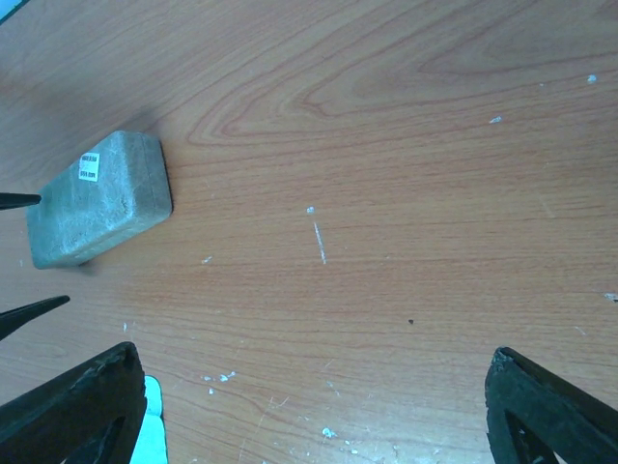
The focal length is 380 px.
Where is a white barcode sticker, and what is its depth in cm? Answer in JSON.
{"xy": [89, 161], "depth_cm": 27.7}
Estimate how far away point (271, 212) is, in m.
0.230
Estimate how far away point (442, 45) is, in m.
0.175
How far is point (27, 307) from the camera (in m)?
0.286
